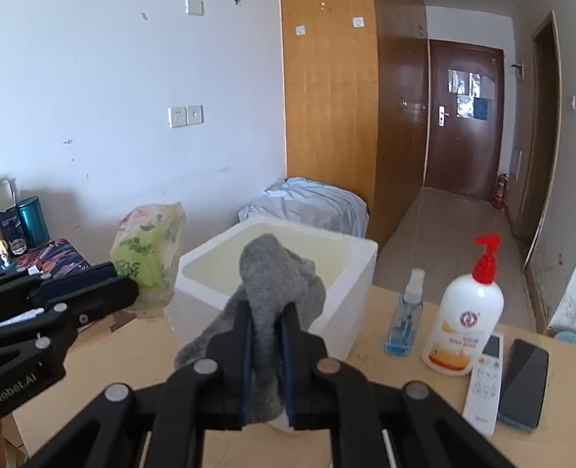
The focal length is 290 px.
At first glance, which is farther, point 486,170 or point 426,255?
point 486,170

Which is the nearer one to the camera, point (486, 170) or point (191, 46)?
point (191, 46)

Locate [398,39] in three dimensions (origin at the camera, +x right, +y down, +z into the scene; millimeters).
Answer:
(790, -1335, 1583)

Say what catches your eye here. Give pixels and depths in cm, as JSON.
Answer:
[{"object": "grey cloth", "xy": [274, 287], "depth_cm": 11.2}]

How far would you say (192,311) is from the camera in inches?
9.87

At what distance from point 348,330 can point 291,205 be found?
1286 millimetres

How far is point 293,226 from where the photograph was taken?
1.226ft

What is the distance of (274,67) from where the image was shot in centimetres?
151.8

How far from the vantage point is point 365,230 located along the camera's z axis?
5.414ft

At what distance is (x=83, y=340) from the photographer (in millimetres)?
375

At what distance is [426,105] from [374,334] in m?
3.55

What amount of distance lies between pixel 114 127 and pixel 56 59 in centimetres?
35.5

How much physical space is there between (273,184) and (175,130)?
0.79 m

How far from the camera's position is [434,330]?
32.4 centimetres

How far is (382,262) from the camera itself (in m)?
2.02

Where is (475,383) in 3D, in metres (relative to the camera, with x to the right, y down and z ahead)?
(0.244, 0.189, 0.280)

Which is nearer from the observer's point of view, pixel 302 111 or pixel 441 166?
pixel 302 111

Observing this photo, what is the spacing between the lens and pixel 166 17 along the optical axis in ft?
2.87
